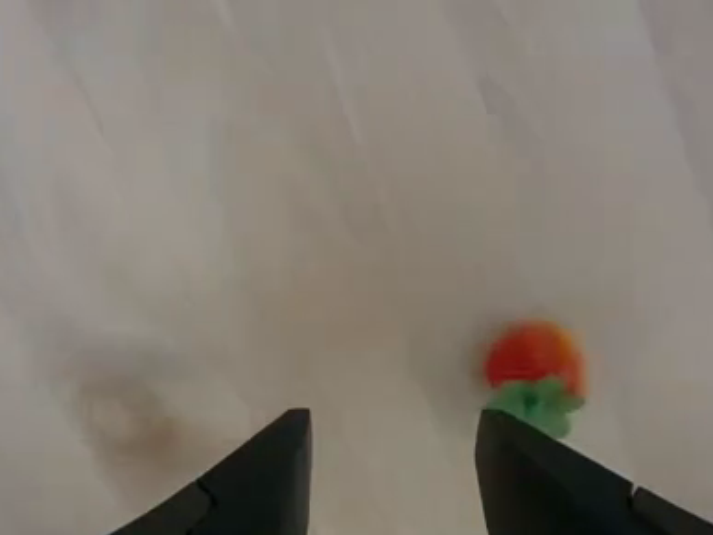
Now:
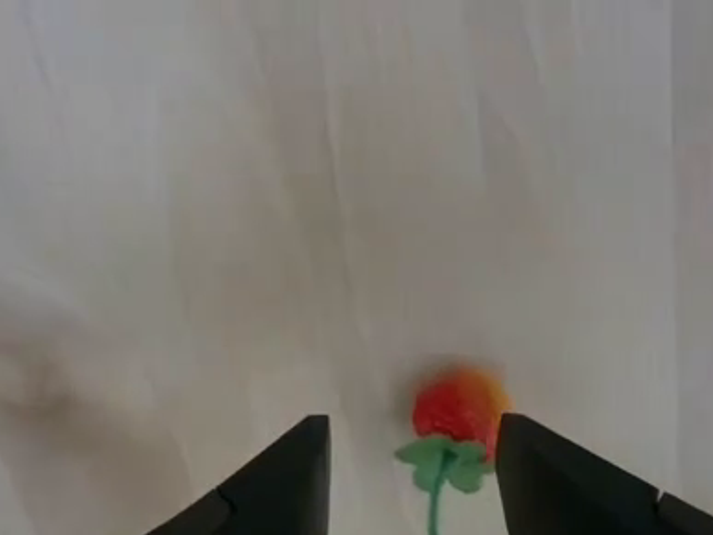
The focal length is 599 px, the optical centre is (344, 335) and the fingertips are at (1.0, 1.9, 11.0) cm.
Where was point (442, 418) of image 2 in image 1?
[518, 364]
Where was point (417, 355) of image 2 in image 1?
[479, 323]
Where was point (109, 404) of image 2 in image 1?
[205, 423]
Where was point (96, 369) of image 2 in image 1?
[186, 393]
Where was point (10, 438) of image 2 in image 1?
[121, 471]
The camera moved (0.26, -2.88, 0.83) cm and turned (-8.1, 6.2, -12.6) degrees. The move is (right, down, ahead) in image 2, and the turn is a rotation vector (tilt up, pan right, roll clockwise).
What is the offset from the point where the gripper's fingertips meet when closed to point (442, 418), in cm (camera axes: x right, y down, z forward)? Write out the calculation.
Same point in image 1: (518, 364)
Lens distortion: small
With the camera's turn undone = (518, 364) rotated by (8.1, -6.2, 12.6) degrees = (449, 309)
Parallax in y = 309 − 418 = -109 px
Pixels from centre = 309 − 335 = -26 px
Depth = (focal length × move down − pixels from centre × move ahead) ÷ parallax = (599 × (-2.88) − (-26) × 0.83) ÷ (-109) = (-1725.12 − (-21.58)) ÷ (-109) = -1703.54 ÷ (-109) = 15.6 cm
Right of the camera = (x − centre x) × depth ÷ focal length = (442 − 344) × 15.6 ÷ 599 = 2.6 cm
Down from the camera = (y − centre y) × depth ÷ focal length = (418 − 335) × 15.6 ÷ 599 = 2.2 cm
From the fingertips = (right, down, depth) − fingertips = (2.6, 2.2, 15.6) − (1.0, 1.9, 11.0) = (1.6, 0.3, 4.6) cm
Would the fingertips close on that exact spot? no
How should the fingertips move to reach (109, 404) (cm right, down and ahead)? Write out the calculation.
Same point in image 1: (205, 423)
Lens distortion: small
With the camera's turn undone = (205, 423) rotated by (8.1, -6.2, 12.6) degrees = (129, 299)
Parallax in y = 299 − 404 = -105 px
Pixels from centre = 299 − 335 = -36 px
Depth = (focal length × move down − pixels from centre × move ahead) ÷ parallax = (599 × (-2.88) − (-36) × 0.83) ÷ (-105) = (-1725.12 − (-29.88)) ÷ (-105) = -1695.24 ÷ (-105) = 16.1 cm
Right of the camera = (x − centre x) × depth ÷ focal length = (109 − 344) × 16.1 ÷ 599 = -6.3 cm
Down from the camera = (y − centre y) × depth ÷ focal length = (404 − 335) × 16.1 ÷ 599 = 1.9 cm
From the fingertips = (right, down, depth) − fingertips = (-6.3, 1.9, 16.1) − (1.0, 1.9, 11.0) = (-7.3, 0.0, 5.1) cm
Would the fingertips close on that exact spot? no
